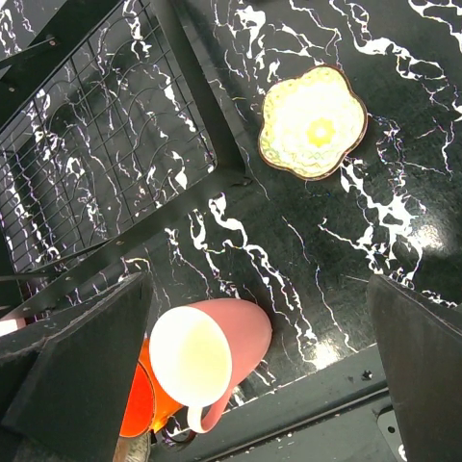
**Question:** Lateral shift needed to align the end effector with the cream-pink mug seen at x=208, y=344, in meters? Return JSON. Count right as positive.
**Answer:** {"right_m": -0.04}

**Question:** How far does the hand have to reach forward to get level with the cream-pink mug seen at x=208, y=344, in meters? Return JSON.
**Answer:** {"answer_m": 0.05}

